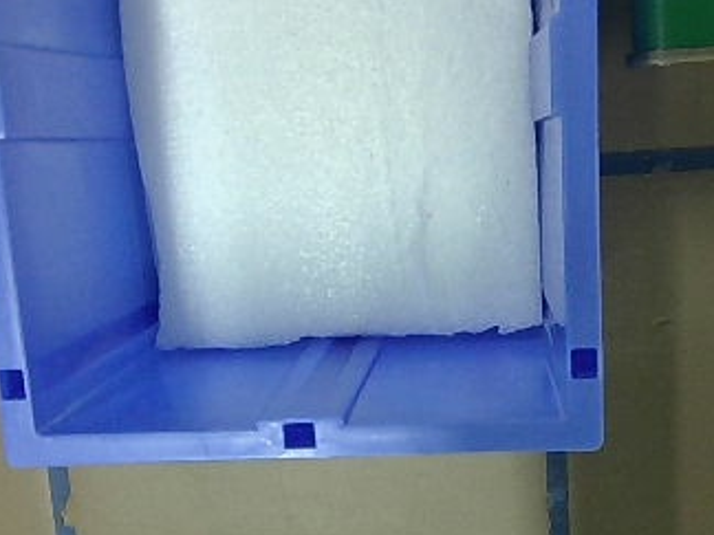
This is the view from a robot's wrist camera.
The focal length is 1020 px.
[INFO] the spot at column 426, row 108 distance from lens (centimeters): 41.7
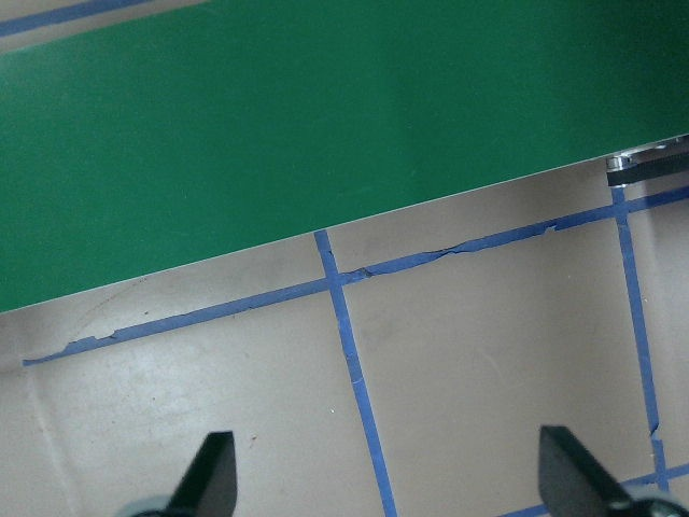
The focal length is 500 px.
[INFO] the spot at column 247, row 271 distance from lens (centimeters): 38.9
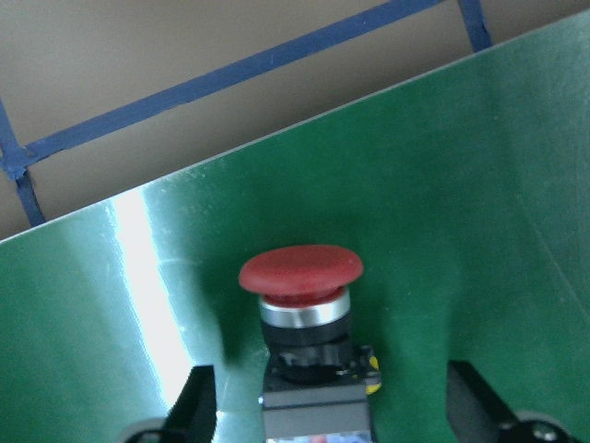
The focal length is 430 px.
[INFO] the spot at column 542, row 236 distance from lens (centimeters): 15.3
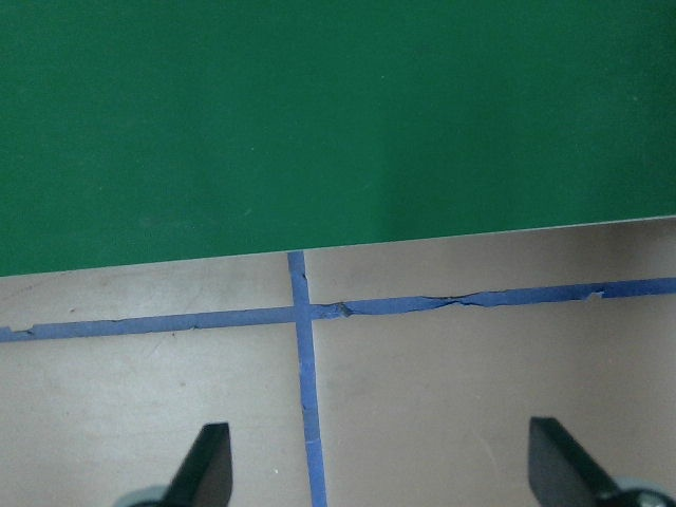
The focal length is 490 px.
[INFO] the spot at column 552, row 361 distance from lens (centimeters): 30.3
